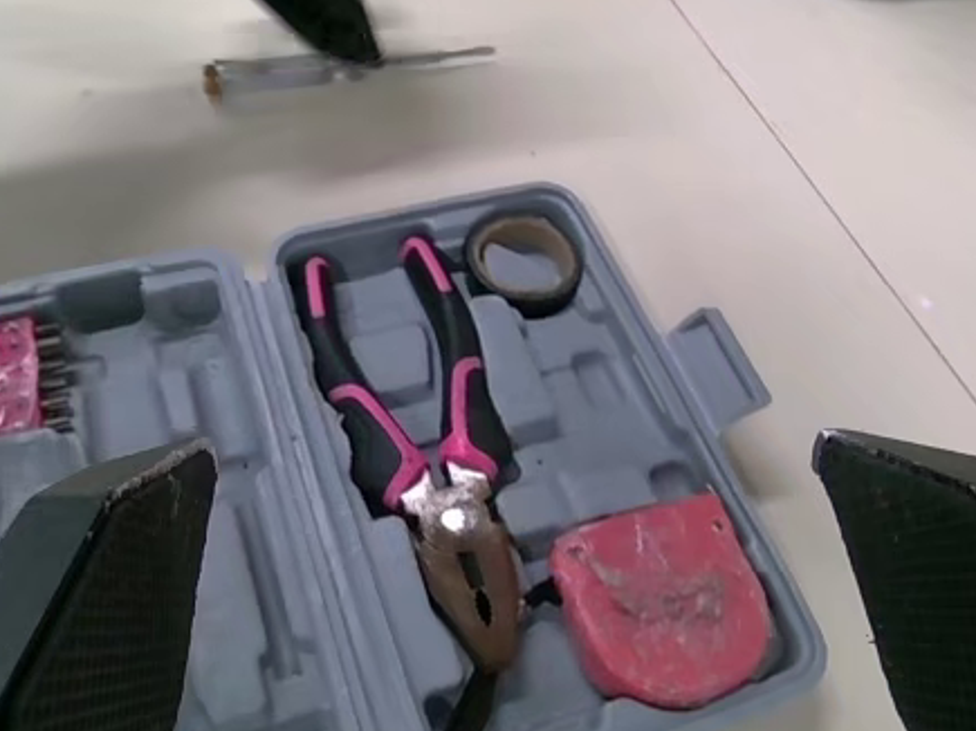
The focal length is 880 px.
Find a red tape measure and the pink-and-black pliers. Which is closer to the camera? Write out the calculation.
Red tape measure: at (663, 606), depth: about 24.7 cm
Pink-and-black pliers: at (470, 420), depth: about 27.9 cm
Depths: 24.7 < 27.9
Closer: red tape measure
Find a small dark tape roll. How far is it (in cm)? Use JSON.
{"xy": [517, 258], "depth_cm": 32.9}
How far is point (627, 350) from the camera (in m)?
0.305
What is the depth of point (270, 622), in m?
0.243
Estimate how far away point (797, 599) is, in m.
0.251
